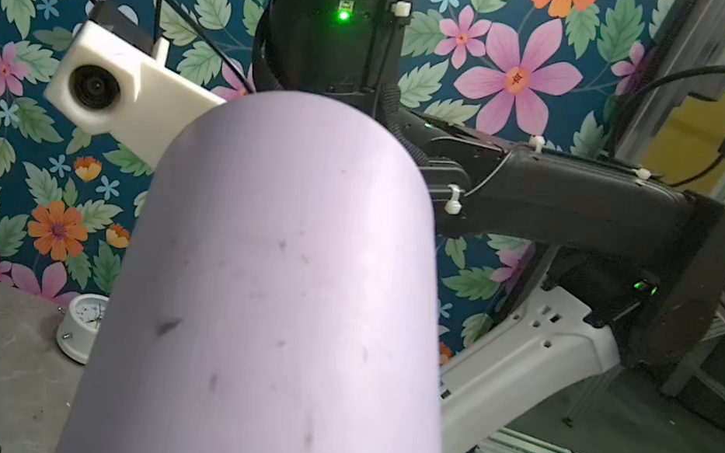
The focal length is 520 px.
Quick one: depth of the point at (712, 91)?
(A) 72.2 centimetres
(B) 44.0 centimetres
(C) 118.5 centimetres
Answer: A
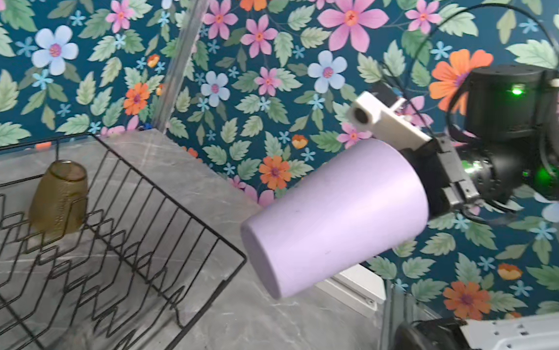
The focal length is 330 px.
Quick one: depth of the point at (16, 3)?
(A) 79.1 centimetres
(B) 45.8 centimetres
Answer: B
